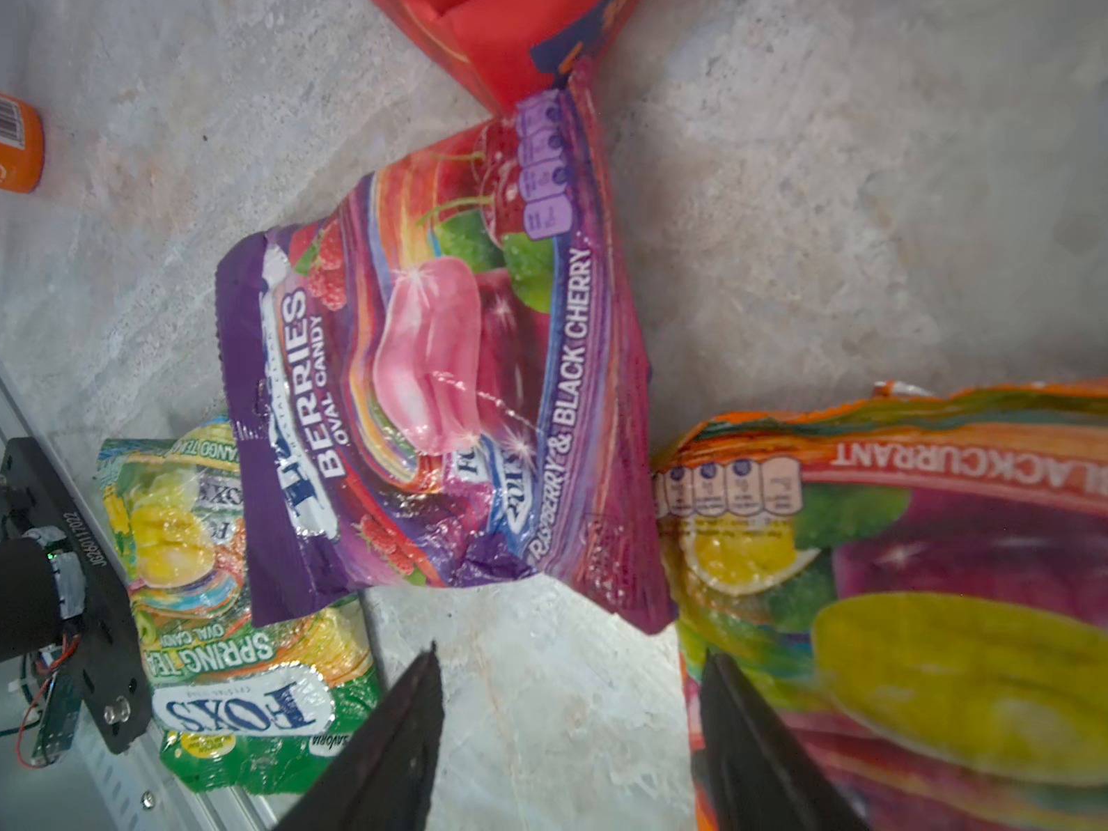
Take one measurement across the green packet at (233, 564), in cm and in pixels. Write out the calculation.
Physical span ≈ 15.0 cm
Opposite edges: (202, 426), (286, 792)
Apparent span = √((286 − 202)² + (792 − 426)²) = 376 px
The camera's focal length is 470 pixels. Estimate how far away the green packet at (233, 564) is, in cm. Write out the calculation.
Depth = focal length × physical span / apparent span = 470 × 15.0 / 376 = 18.8 cm
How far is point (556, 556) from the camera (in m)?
0.119
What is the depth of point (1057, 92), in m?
0.102
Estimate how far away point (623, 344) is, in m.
0.115
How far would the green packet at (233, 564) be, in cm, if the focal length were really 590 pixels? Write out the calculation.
Depth = focal length × physical span / apparent span = 590 × 15.0 / 376 = 23.5 cm
